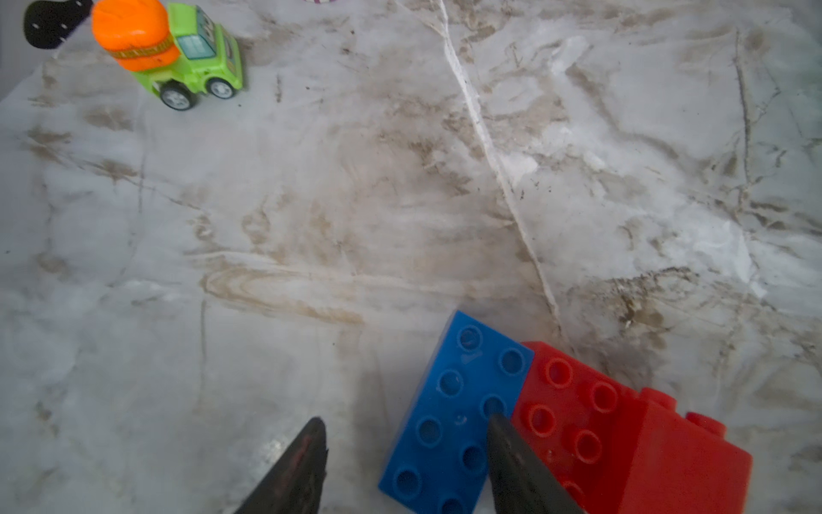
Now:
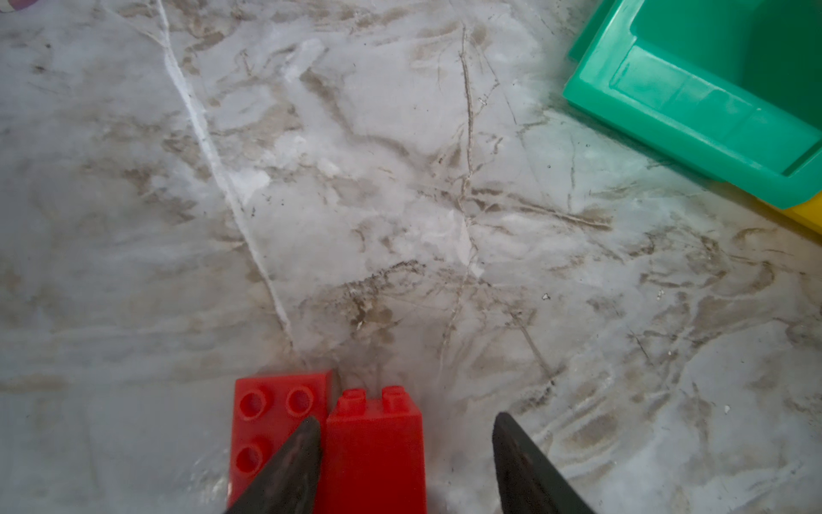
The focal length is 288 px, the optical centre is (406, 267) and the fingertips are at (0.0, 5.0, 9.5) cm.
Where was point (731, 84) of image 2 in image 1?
out of view
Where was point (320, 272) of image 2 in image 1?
[587, 262]
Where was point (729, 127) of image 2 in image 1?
out of view
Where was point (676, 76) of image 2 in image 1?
out of view
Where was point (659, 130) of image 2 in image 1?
out of view
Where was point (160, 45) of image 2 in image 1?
[441, 35]
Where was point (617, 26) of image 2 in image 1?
out of view
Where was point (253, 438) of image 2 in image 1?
[553, 406]
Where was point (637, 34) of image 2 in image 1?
out of view
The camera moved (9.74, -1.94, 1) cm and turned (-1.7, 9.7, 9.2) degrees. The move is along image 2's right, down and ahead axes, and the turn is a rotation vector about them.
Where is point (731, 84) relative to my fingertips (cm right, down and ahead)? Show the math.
Match in image 1: out of view, so can't triangulate
Depth by eye ≈ 12.4 cm
Right of the camera ≈ 14.0 cm
Down from the camera ≈ -7.4 cm
Offset = (right, down, depth) - fingertips = (14.0, -7.4, 12.4) - (0.0, 5.0, 9.5) = (14.0, -12.4, 2.9) cm
Between the fingers? no
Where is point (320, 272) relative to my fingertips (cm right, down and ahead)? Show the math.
Match in image 1: (587, 262)
Lens distortion: small
With the camera's turn undone = (587, 262) rotated by (1.7, -9.7, -9.2) degrees = (522, 231)
Shift in x = 522 - 320 = 202 px
Pixels from centre = 522 - 406 = 116 px
Depth = (focal length * move right - pixels from centre * move ahead) / shift = (288 * 9.74 - 116 * 1) / 202 = (2805.12 - 116) / 202 = 2689.12 / 202 = 13.3 cm
Right of the camera = (x - centre x) * depth / focal length = (320 - 406) * 13.3 / 288 = -4.0 cm
Down from the camera = (y - centre y) * depth / focal length = (272 - 267) * 13.3 / 288 = 0.2 cm
Offset = (right, down, depth) - fingertips = (-4.0, 0.2, 13.3) - (0.0, 5.0, 9.5) = (-4.0, -4.8, 3.8) cm
Between the fingers? no
